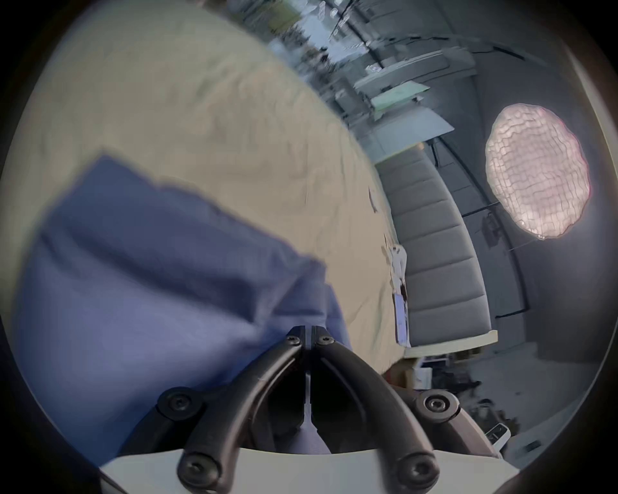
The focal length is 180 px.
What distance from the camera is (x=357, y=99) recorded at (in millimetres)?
2308

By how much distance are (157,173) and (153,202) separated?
0.086 feet

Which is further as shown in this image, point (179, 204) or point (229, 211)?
point (229, 211)

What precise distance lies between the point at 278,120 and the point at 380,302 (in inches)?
16.93

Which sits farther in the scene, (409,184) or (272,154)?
(409,184)

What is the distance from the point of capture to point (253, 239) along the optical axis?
156mm

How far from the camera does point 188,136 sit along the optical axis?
12.6cm

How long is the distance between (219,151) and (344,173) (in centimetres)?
37.3

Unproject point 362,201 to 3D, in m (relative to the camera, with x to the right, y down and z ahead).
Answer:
(0.158, -0.138, 0.518)

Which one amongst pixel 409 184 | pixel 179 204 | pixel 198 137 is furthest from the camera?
pixel 409 184

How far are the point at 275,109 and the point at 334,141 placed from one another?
295mm

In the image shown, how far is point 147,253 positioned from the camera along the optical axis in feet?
0.269

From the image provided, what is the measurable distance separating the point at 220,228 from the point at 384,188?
1039mm

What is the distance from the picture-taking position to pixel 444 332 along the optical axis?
532 mm

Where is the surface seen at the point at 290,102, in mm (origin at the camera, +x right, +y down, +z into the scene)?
(-45, -352, 351)

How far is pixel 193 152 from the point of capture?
128mm

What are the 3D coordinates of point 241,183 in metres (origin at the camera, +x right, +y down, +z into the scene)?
(-0.067, -0.063, 0.167)

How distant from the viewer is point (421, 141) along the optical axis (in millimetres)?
2073

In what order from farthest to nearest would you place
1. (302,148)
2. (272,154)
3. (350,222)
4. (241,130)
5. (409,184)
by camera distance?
(409,184) → (350,222) → (302,148) → (272,154) → (241,130)

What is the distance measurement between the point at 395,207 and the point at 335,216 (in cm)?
71.0

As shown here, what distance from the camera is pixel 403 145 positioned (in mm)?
2270

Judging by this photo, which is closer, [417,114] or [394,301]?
[394,301]

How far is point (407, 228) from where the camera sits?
803 millimetres
